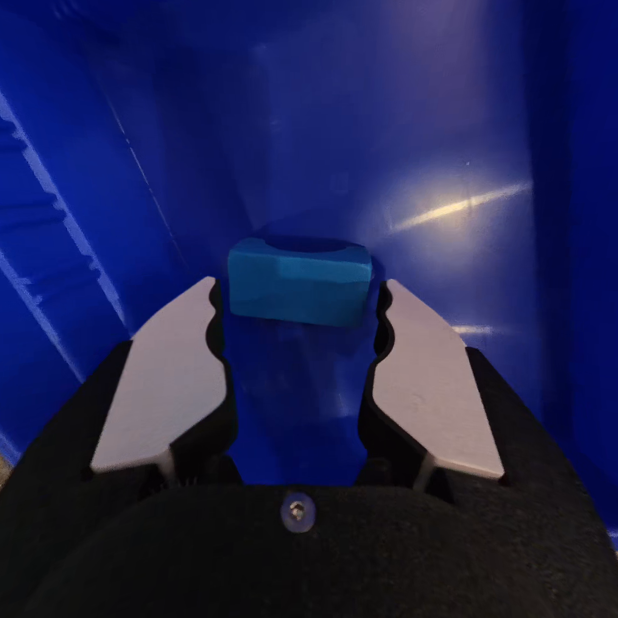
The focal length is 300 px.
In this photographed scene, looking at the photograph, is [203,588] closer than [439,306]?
Yes

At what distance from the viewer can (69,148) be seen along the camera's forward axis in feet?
0.36

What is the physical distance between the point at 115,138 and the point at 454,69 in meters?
0.15

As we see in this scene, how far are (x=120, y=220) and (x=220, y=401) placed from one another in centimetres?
10.2

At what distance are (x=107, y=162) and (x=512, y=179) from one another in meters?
0.17

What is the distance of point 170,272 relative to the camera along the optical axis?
0.496 feet

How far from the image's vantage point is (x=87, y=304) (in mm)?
110

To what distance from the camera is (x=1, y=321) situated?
0.09m

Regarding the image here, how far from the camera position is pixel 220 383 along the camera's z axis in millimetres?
77

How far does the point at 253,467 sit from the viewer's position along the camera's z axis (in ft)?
0.66

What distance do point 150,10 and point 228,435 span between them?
16.3cm

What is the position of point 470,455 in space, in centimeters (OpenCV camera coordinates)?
(3.3, 3.0, 6.4)

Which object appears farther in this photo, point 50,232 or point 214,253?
point 214,253

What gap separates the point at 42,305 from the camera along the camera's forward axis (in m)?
0.10

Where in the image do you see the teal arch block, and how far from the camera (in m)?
[298,280], 0.125 m

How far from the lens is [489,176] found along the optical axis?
13.2 centimetres

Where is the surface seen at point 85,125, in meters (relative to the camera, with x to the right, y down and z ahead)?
(-0.091, -0.075, 0.120)

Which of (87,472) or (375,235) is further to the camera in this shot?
(375,235)
